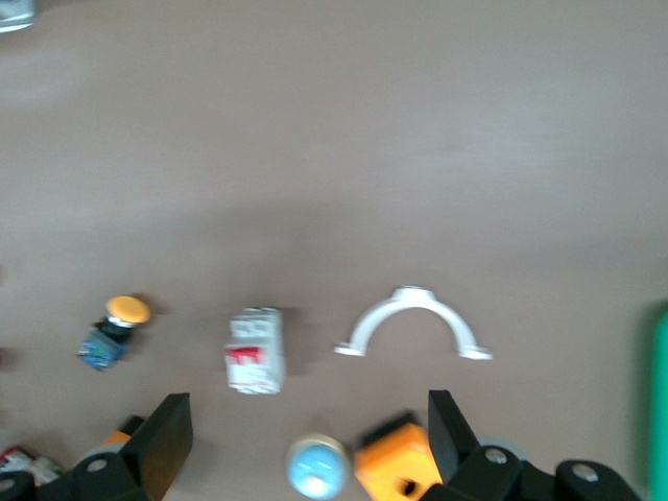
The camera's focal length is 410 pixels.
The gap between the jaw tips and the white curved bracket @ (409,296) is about 27 cm.
